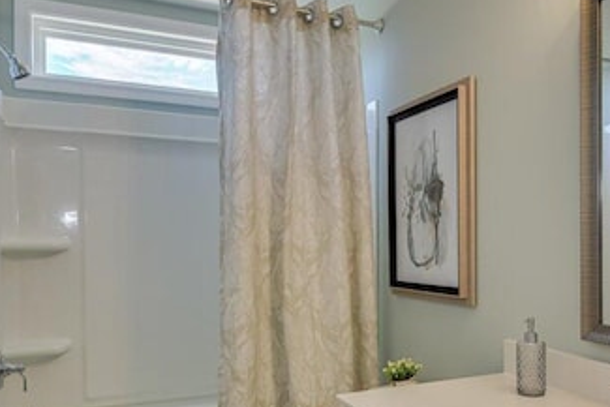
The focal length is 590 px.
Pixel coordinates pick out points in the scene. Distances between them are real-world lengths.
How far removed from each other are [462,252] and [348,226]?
56 cm

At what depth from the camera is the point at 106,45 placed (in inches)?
126

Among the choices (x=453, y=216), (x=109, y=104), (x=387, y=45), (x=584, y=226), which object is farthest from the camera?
(x=109, y=104)

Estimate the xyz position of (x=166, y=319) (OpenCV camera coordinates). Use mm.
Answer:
(-697, 604, 3135)

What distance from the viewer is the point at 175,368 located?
314 cm

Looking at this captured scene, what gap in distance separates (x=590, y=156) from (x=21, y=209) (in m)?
2.56

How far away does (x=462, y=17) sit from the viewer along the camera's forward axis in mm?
2048

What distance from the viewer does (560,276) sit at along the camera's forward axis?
1.56 metres

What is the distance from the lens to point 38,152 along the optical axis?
9.77ft

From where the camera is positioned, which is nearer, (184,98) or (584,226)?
(584,226)

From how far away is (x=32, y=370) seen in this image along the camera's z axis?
2.91 m

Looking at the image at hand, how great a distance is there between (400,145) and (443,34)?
19.3 inches

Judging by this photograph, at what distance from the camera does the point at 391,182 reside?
2.50 m

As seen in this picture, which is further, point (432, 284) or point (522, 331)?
point (432, 284)

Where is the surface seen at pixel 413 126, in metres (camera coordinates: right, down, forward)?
(0.45, -0.31, 2.34)

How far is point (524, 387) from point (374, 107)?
1.58 meters

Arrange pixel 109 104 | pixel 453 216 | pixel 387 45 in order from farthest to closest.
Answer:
pixel 109 104
pixel 387 45
pixel 453 216

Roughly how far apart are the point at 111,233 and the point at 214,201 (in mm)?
529

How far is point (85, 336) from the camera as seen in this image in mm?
3000

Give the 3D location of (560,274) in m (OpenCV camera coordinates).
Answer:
(0.72, 0.20, 1.56)

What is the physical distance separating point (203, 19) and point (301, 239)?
1.62 metres

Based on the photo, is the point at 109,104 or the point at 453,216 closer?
the point at 453,216

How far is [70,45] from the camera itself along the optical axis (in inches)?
123
